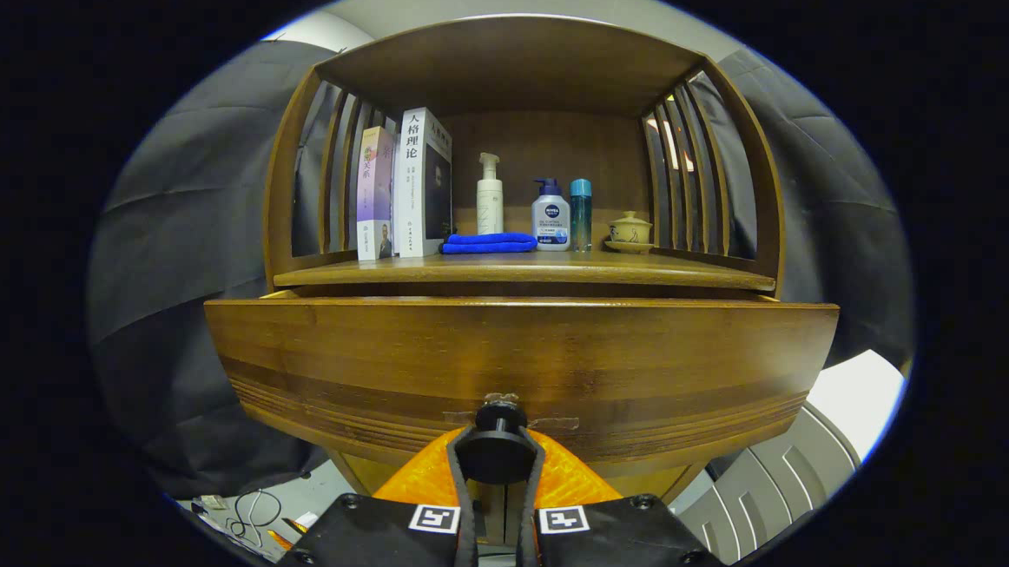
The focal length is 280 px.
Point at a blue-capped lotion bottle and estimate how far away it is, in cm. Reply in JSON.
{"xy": [551, 215], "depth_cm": 41.1}
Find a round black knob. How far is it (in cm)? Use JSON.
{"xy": [499, 445], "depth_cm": 10.7}
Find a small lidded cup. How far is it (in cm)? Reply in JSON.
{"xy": [629, 230], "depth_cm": 41.0}
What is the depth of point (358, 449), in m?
0.166
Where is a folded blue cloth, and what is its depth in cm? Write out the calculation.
Position in the image: (488, 240)
Endpoints: (443, 245), (536, 241)
Size in pixels = √((536 - 443)² + (245 - 241)²) = 93 px
True size ≈ 13.3 cm
Depth = focal length · true size / size in pixels = 280 · 13.3 / 93 = 40.0 cm
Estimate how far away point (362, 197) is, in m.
0.333
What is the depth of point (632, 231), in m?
0.409
